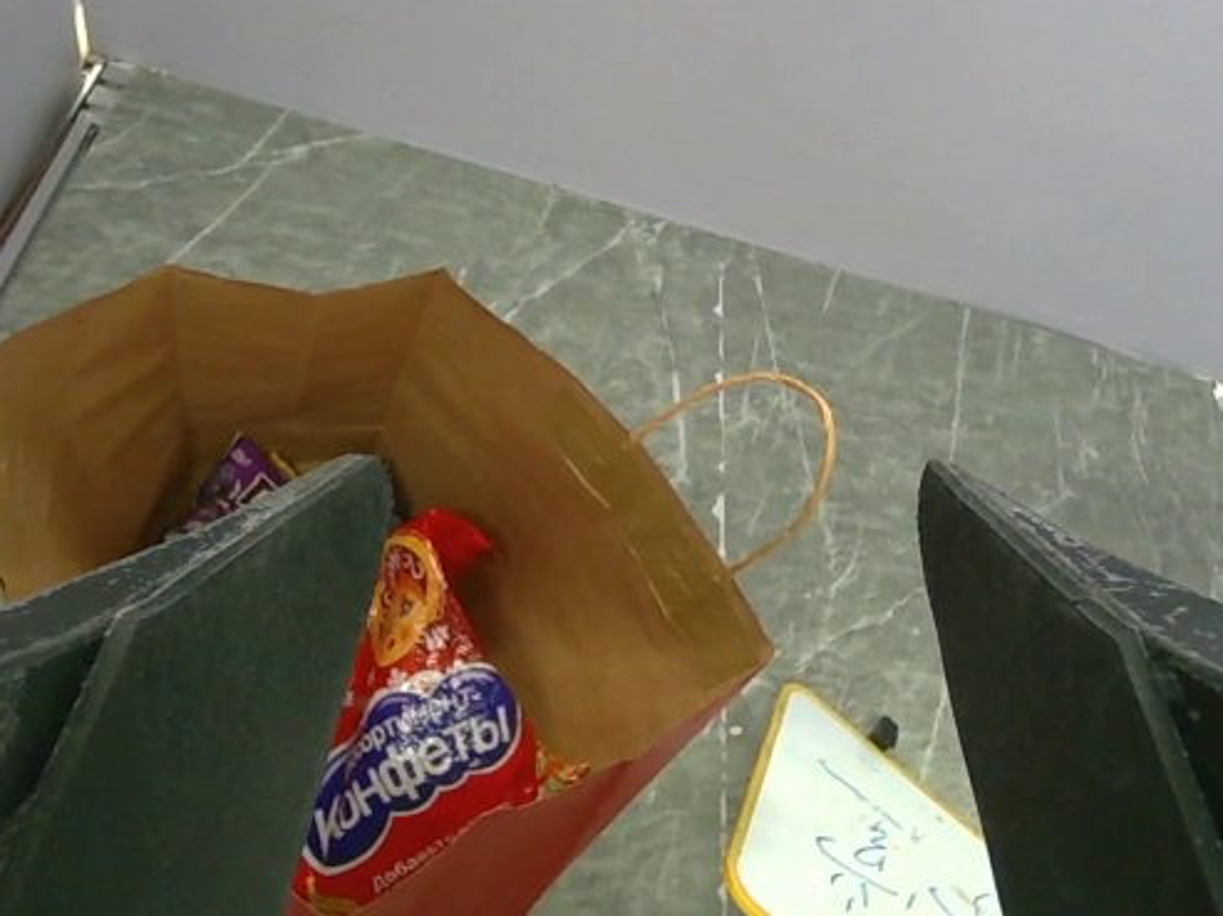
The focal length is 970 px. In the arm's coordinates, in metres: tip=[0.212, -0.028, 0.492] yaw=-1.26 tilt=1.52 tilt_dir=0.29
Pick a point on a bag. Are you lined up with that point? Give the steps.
Bag: pixel (623, 631)
Where the gripper would land if lowered vertically: (371, 883)
Gap right in the picture ~ 0.092 m
Gap up in the picture ~ 0.110 m
Picture right, in the arm's axes = (cos(yaw), sin(yaw)) = (cos(-1.26), sin(-1.26)) = (0.306, -0.952)
Picture up, in the arm's axes = (-sin(yaw), cos(yaw)) = (0.952, 0.306)
Move = gap right * picture right + gap up * picture up = 0.092 * (0.306, -0.952) + 0.110 * (0.952, 0.306) = (0.133, -0.054) m
New position = tip + move = (0.212, -0.028) + (0.133, -0.054) = (0.345, -0.082) m
Distance to move = sqrt(0.133**2 + (-0.054)**2) = 0.144 m
Lined up (within 0.02 m)? 0.144 >= 0.02, so no
